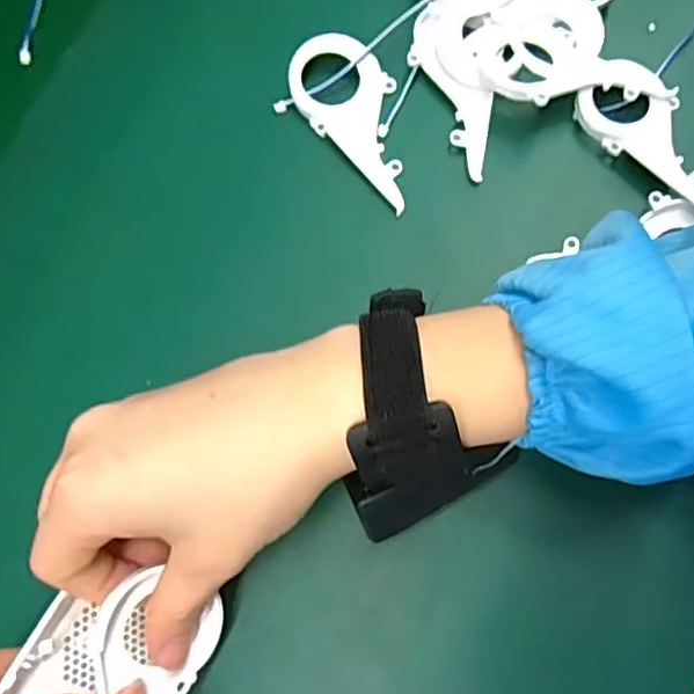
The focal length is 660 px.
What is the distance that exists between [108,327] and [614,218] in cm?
22.8

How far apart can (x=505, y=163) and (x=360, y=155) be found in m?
0.070

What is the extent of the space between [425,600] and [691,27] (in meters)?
0.312

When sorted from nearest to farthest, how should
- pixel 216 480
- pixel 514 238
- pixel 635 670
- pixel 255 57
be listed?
pixel 216 480 < pixel 635 670 < pixel 514 238 < pixel 255 57

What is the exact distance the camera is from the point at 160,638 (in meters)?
0.242

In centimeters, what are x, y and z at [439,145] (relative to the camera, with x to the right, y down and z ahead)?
(4.7, -9.7, 32.7)

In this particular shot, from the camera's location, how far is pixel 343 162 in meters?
0.330

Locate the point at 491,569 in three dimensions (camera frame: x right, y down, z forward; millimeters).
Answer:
(63, 97, 274)

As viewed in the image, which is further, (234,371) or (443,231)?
(443,231)

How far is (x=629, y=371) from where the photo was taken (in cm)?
19.3

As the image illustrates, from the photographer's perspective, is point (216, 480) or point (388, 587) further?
point (388, 587)

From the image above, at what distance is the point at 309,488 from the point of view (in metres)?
0.222

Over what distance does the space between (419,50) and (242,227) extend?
0.400 feet

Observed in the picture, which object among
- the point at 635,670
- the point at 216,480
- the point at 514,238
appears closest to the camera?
the point at 216,480

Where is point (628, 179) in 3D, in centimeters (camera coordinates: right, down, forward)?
(13.5, -8.0, 30.7)

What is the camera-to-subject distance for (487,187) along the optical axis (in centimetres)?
32.0

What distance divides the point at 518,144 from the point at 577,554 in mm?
198

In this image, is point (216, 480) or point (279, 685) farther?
point (279, 685)

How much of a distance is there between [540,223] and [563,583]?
16.7cm

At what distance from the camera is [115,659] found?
0.792 feet

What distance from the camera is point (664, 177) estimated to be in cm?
29.9

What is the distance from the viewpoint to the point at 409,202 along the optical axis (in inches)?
12.64

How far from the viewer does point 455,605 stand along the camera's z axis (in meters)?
0.273
